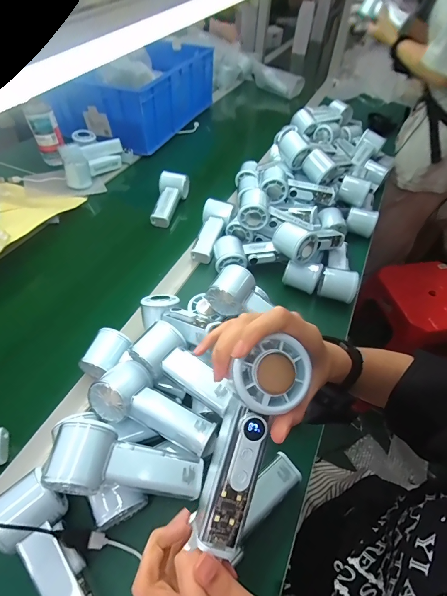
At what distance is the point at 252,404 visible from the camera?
220mm

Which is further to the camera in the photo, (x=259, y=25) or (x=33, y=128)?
(x=259, y=25)

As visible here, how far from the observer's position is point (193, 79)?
3.391ft

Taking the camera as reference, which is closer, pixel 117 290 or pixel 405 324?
pixel 117 290

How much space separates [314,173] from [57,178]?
24.19 inches

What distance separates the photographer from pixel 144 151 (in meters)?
0.902

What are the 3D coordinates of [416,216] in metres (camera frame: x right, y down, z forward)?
(0.681, -0.285, 1.125)

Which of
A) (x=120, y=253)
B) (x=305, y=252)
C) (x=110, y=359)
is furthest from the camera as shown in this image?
(x=120, y=253)

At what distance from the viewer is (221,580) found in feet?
0.661

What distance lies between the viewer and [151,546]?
0.218 meters

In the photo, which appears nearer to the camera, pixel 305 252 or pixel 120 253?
pixel 305 252

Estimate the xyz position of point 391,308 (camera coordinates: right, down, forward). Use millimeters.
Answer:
(543, 33, 1031)

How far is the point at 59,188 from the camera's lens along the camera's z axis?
2.553 ft

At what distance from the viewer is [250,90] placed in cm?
142.7

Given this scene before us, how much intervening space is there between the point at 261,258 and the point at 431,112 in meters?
0.655

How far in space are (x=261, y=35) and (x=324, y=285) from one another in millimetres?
1476

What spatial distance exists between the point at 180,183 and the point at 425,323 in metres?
0.814

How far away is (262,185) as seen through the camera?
0.664 metres

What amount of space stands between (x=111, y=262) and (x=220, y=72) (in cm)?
96.2

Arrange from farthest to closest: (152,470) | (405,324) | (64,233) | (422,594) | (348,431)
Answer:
(348,431) > (405,324) > (64,233) > (152,470) > (422,594)

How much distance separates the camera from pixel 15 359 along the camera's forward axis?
0.751 m

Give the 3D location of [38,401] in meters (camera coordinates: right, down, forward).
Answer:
(-0.453, 0.255, 0.783)

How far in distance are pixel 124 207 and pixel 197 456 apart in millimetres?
699
